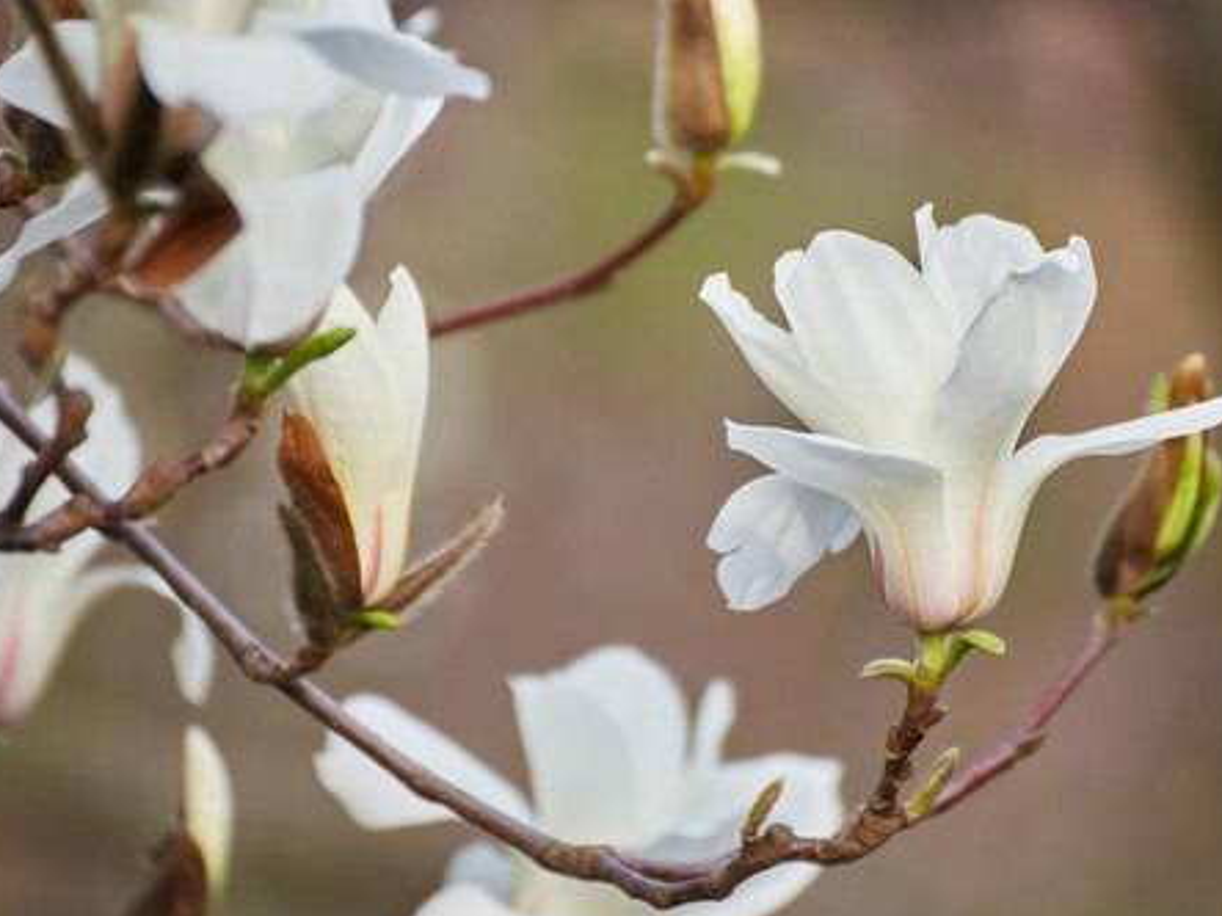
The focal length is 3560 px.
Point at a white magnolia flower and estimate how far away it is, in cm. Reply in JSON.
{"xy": [917, 412], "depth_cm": 70.8}
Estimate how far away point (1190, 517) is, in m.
0.805
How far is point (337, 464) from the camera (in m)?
0.721
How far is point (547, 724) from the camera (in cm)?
84.3
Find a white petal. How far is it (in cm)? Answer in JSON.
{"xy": [1104, 445], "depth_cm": 69.2}
